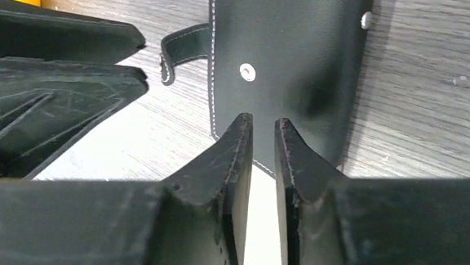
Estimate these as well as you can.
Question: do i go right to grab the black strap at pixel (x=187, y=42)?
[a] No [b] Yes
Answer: a

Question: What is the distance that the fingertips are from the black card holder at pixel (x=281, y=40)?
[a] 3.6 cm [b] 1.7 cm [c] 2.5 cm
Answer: a

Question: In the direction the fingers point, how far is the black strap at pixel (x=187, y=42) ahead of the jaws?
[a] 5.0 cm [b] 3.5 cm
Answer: a

